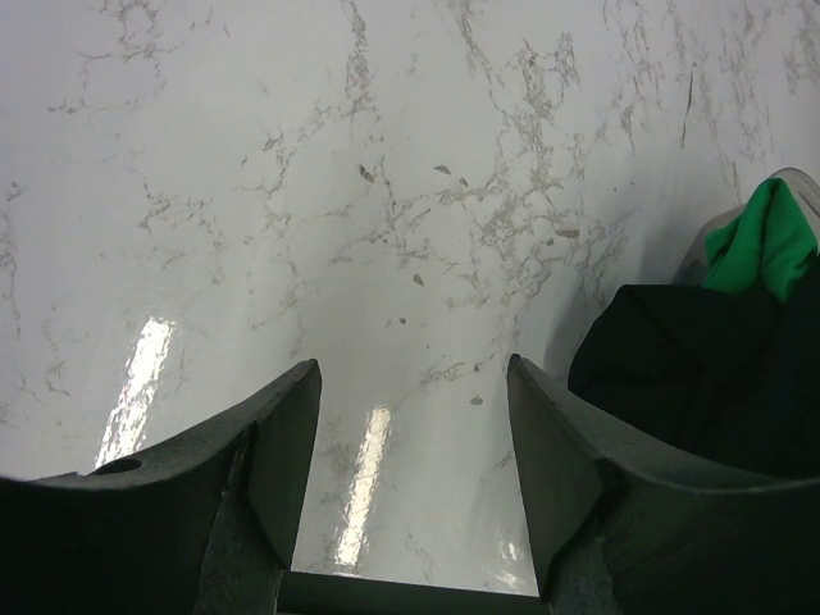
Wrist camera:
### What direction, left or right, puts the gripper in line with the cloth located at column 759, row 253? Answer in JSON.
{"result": "right"}

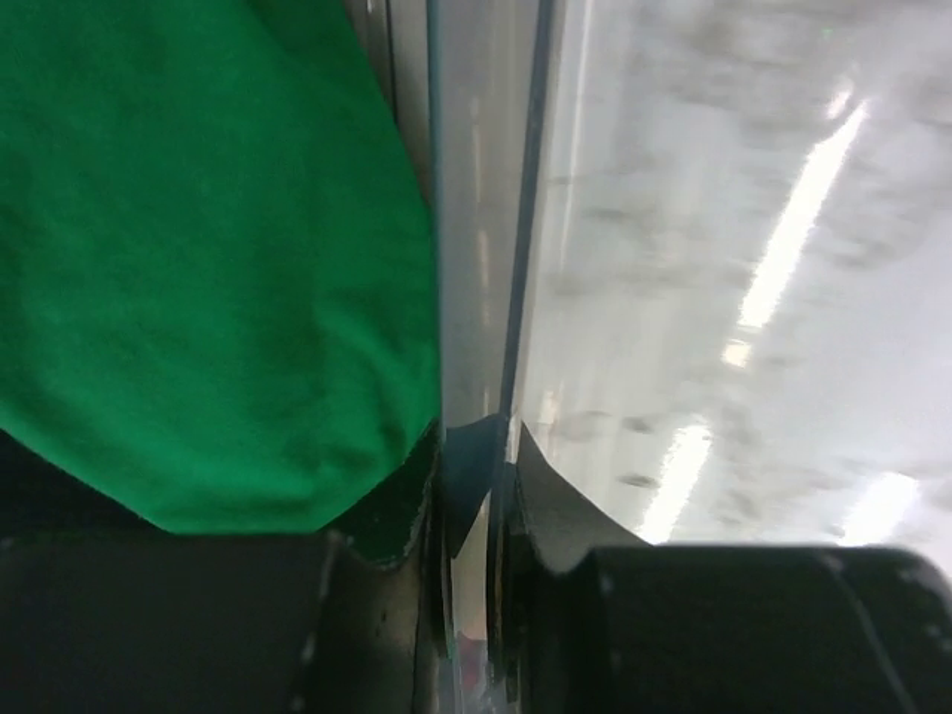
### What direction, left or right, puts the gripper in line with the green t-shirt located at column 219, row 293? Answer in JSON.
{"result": "left"}

